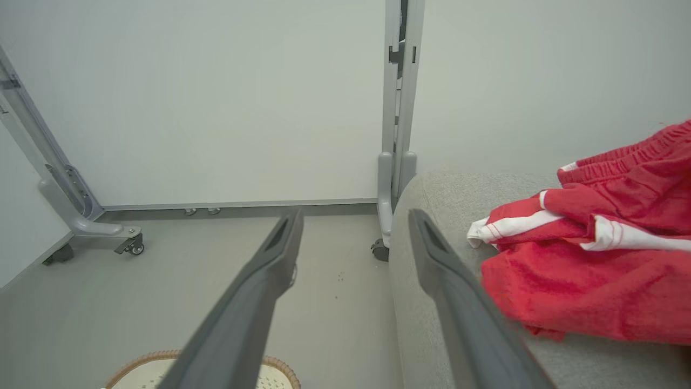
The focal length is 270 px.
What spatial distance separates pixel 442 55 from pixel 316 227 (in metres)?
0.584

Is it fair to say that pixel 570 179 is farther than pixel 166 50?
No

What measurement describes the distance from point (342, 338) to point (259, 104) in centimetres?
59.0

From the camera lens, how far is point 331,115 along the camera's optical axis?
2.285 feet

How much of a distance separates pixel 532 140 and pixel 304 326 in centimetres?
76.1

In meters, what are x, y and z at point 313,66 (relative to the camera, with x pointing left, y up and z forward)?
(0.074, 0.304, 0.632)

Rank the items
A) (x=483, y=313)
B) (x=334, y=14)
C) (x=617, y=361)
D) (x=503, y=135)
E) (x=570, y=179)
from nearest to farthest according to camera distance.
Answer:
(x=483, y=313) → (x=617, y=361) → (x=570, y=179) → (x=334, y=14) → (x=503, y=135)

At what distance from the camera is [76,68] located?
24.81 inches

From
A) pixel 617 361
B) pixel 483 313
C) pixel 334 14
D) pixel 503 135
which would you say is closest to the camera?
pixel 483 313

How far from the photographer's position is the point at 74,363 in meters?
0.530

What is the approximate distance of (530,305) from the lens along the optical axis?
19.9 centimetres

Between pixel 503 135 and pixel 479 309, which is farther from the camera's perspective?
pixel 503 135

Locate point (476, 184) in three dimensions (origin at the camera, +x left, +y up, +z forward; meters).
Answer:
(-0.192, 0.012, 0.384)

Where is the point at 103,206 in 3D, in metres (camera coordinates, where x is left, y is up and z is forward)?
(0.816, -0.046, 0.870)

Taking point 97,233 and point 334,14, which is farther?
point 97,233

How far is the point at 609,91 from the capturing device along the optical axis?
2.105ft

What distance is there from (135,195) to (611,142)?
4.733ft

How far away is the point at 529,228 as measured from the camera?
0.741ft

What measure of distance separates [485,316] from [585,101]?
873 mm

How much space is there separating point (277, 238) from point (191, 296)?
0.715 meters

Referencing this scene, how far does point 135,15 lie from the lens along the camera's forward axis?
57.1cm

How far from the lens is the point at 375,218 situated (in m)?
0.870

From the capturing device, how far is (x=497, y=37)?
1.932ft
